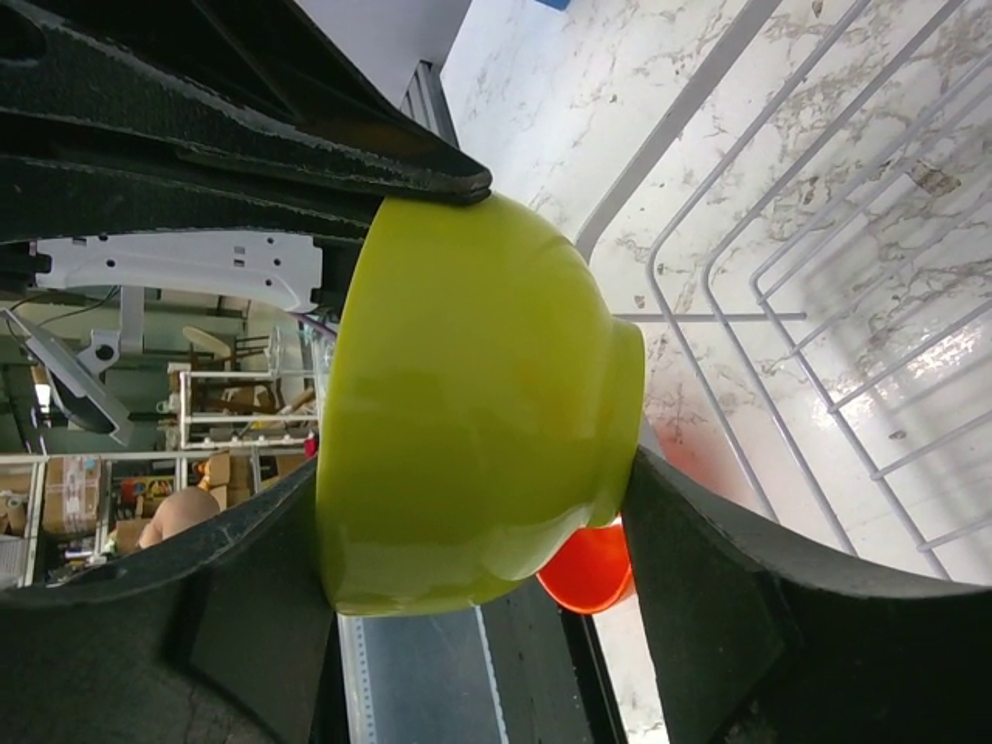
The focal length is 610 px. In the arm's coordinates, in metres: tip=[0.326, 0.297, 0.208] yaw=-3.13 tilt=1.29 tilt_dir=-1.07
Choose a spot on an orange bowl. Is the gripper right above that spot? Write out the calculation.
Orange bowl: at (586, 577)
Spot straight below the gripper: (890, 455)
Gap right in the picture ≈ -0.157 m
Gap up in the picture ≈ -0.068 m
Picture right, in the arm's axes = (cos(yaw), sin(yaw)) = (cos(-3.13), sin(-3.13)) = (-1.000, -0.012)
Picture up, in the arm's axes = (-sin(yaw), cos(yaw)) = (0.012, -1.000)
Move = gap right * picture right + gap up * picture up = -0.157 * (-1.000, -0.012) + (-0.068) * (0.012, -1.000) = (0.156, 0.070) m
Target = tip + move = (0.326, 0.297) + (0.156, 0.070) = (0.482, 0.367) m
Distance to move = sqrt(0.156^2 + 0.070^2) = 0.171 m
Lined up (within 0.02 m)? 0.171 >= 0.02, so no
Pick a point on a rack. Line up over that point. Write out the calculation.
Rack: at (862, 256)
Spot straight below the gripper: (890, 455)
Gap right in the picture ≈ -0.002 m
Gap up in the picture ≈ 0.087 m
Picture right, in the arm's axes = (cos(yaw), sin(yaw)) = (cos(-3.13), sin(-3.13)) = (-1.000, -0.012)
Picture up, in the arm's axes = (-sin(yaw), cos(yaw)) = (0.012, -1.000)
Move = gap right * picture right + gap up * picture up = -0.002 * (-1.000, -0.012) + 0.087 * (0.012, -1.000) = (0.003, -0.087) m
Target = tip + move = (0.326, 0.297) + (0.003, -0.087) = (0.329, 0.210) m
Distance to move = sqrt(0.003^2 + (-0.087)^2) = 0.087 m
Lined up before moving (within 0.02 m)? 0.087 >= 0.02, so no
